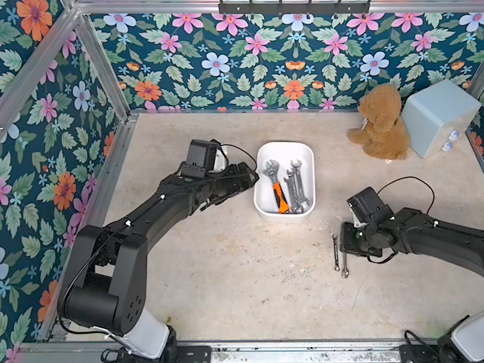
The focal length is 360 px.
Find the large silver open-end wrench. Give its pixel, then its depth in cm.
(301, 203), 98.5 cm
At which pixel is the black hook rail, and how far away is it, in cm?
(279, 8), 94.0 cm
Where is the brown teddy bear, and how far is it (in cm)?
(383, 134), 104.1 cm
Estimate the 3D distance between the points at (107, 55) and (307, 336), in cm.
96.1
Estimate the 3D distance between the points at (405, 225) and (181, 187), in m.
0.42
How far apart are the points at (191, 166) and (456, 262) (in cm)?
50.8
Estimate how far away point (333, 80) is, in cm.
117.2
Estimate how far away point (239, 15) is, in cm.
100.0
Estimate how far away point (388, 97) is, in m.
0.99
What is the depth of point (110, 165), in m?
1.14
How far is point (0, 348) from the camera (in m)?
0.73
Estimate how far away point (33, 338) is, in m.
0.82
